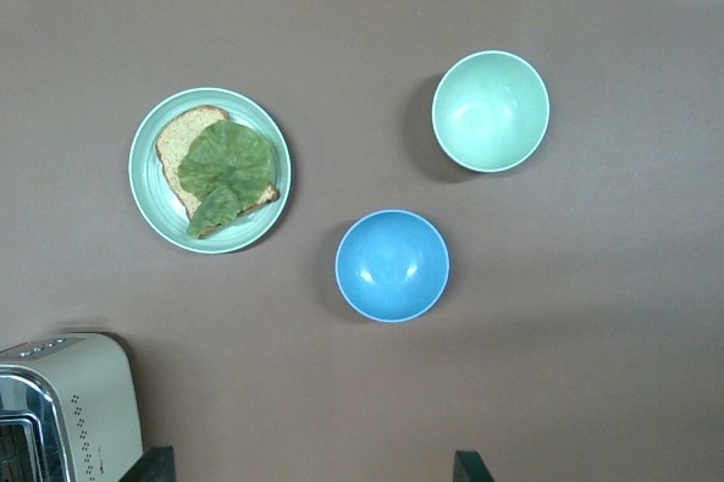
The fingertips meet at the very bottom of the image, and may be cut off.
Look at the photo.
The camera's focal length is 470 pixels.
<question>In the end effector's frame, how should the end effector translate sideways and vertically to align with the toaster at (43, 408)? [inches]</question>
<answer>11.2 in to the left, 2.8 in down</answer>
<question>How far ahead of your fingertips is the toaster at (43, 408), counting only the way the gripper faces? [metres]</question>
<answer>0.289 m</answer>
